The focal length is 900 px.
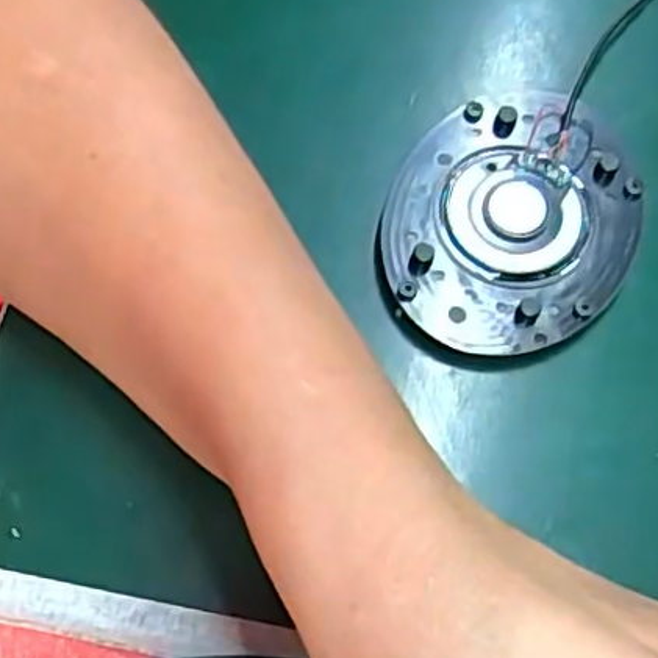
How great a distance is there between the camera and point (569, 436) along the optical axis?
0.241m

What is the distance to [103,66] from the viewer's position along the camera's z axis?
205 millimetres

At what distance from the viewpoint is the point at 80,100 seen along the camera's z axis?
199 millimetres

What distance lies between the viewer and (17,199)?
0.201 meters

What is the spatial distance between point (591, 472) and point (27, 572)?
0.148 m

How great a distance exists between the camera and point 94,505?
228mm

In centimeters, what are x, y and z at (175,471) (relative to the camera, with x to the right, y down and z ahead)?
(-4.0, 3.8, 23.2)

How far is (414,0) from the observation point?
303 mm

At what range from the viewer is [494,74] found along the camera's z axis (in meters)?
0.281

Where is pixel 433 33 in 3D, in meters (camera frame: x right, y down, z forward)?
(0.032, -0.091, 0.295)

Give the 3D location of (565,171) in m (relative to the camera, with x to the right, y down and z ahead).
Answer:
(0.066, -0.043, 0.264)

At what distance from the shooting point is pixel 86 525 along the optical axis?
0.740 ft

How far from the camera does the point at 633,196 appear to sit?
265 mm
